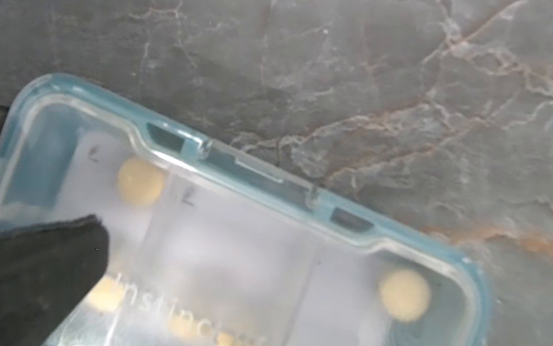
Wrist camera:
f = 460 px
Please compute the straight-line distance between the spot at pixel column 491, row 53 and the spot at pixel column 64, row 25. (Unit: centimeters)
11.3 cm

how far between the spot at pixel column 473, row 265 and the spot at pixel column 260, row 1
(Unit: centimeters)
8.1 cm

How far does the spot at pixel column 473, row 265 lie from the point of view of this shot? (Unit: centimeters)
11.9 cm

